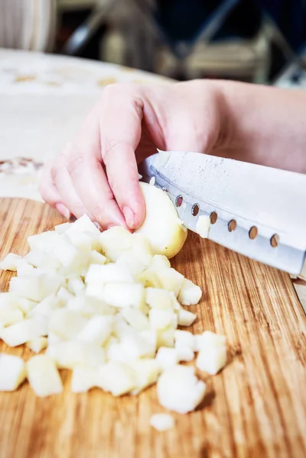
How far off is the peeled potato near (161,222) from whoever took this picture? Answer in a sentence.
The peeled potato near (161,222) is at a depth of 557 millimeters.
